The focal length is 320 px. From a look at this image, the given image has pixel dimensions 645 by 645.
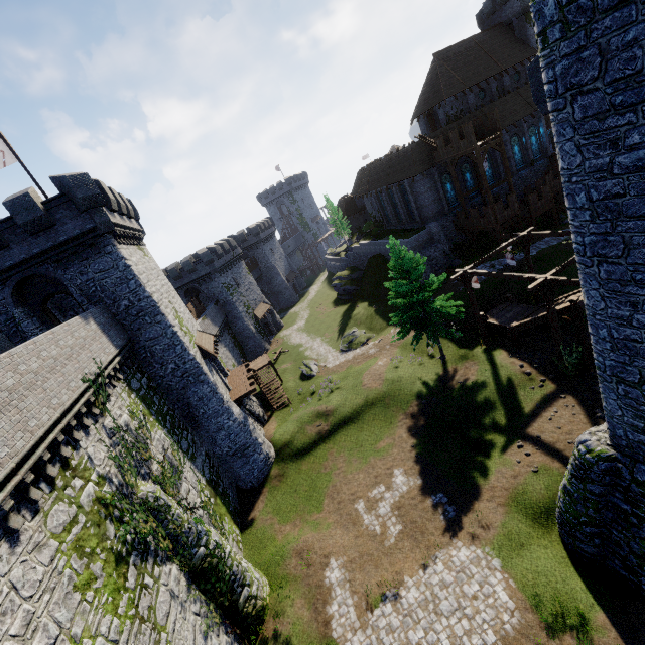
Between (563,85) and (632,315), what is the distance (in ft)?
17.4

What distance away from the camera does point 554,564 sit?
12.6 metres

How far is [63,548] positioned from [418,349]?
26900 mm

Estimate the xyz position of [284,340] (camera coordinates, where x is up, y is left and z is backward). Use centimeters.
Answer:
(-276, 592, -5053)

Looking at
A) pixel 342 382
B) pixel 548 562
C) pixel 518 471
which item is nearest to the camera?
pixel 548 562

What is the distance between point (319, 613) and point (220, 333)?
33179 millimetres

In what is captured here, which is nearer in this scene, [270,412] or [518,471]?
[518,471]

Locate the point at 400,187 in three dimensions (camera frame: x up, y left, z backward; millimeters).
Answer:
(17092, -9922, -40969)

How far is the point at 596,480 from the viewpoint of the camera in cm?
1056

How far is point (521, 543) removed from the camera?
13.7 metres

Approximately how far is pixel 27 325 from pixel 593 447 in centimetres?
2739

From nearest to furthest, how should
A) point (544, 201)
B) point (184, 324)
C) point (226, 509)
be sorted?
point (226, 509) → point (184, 324) → point (544, 201)

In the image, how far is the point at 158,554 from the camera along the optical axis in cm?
1246

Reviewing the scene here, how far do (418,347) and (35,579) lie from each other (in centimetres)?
2790

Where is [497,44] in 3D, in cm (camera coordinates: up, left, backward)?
(3581, -2255, -4159)

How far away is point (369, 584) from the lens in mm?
14883

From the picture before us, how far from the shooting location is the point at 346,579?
15352 mm

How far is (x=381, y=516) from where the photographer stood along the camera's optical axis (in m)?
17.9

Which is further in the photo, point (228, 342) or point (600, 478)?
point (228, 342)

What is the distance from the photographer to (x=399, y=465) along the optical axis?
803 inches

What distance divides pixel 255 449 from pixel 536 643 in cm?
1826

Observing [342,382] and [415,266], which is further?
[342,382]

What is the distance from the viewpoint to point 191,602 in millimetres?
12727
